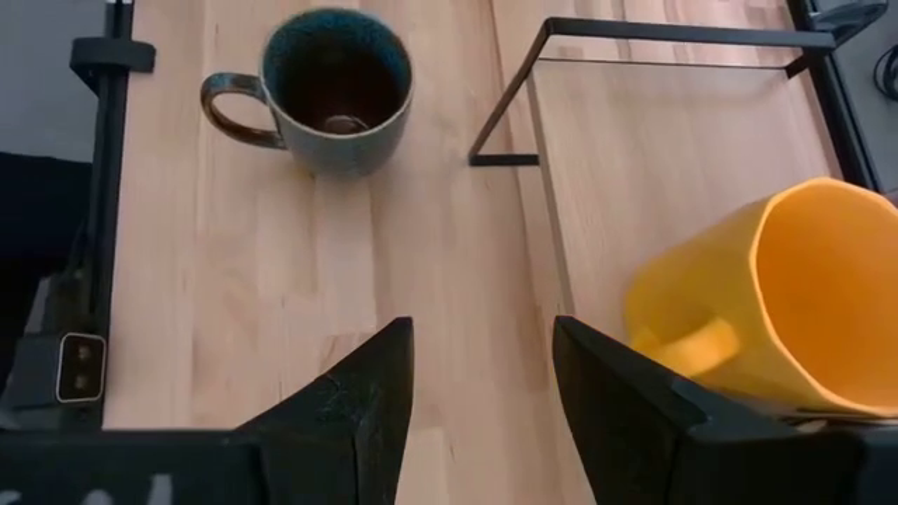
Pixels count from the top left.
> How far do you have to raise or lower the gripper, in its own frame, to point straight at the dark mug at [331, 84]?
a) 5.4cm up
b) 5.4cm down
a
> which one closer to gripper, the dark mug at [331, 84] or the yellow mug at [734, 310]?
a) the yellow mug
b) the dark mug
a
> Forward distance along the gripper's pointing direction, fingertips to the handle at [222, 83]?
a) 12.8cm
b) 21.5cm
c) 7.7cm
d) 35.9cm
b
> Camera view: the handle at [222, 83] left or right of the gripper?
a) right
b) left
b
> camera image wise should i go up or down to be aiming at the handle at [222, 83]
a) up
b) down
a
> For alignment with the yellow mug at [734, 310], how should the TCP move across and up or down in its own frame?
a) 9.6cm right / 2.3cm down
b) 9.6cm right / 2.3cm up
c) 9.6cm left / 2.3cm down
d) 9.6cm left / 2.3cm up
a
